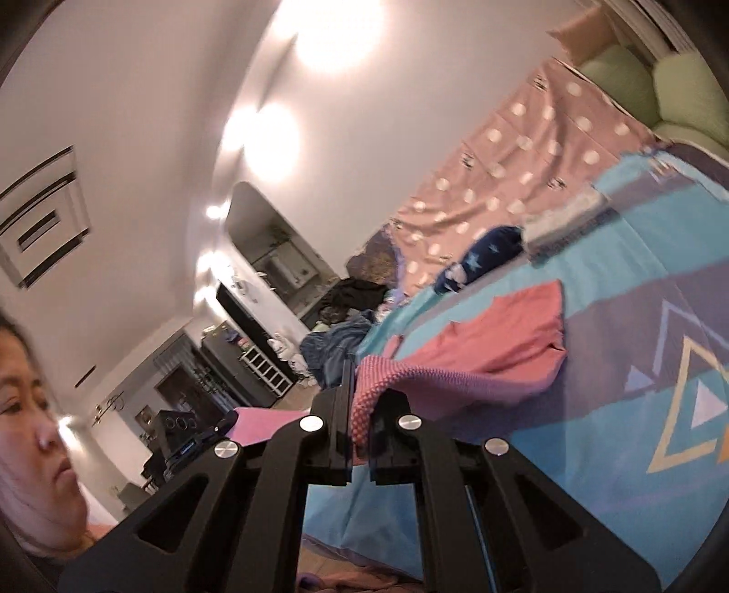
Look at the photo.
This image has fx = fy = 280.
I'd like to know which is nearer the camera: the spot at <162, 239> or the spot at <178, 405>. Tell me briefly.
the spot at <162, 239>

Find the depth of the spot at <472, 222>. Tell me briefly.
1.22 m.

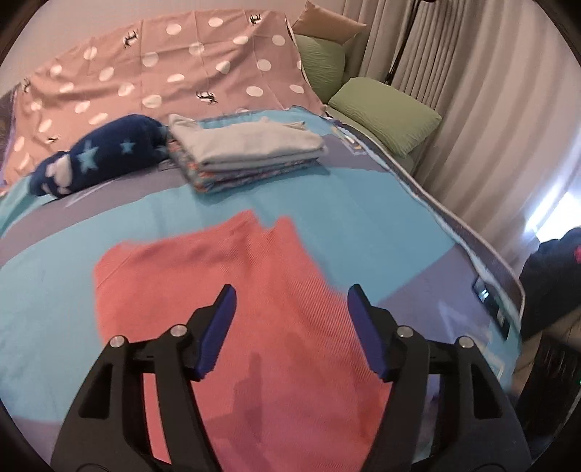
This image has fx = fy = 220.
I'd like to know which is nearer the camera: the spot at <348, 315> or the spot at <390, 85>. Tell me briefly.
the spot at <348, 315>

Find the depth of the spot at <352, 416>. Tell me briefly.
0.12 m.

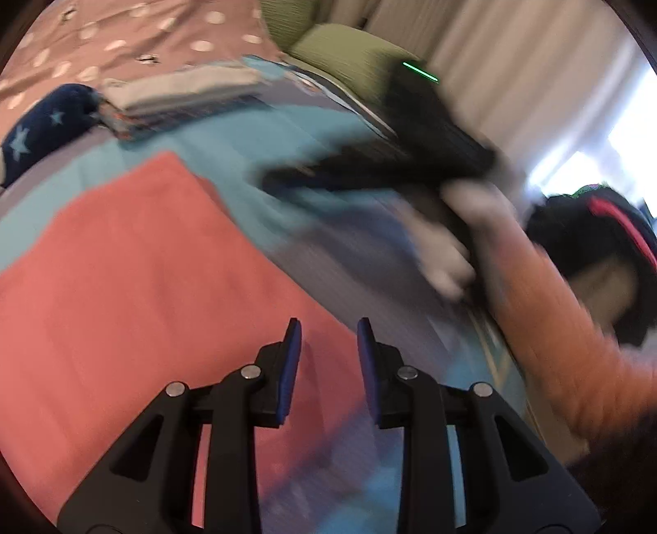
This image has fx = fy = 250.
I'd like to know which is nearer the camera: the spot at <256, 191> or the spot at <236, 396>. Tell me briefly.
the spot at <236, 396>

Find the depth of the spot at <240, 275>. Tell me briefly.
0.17 m.

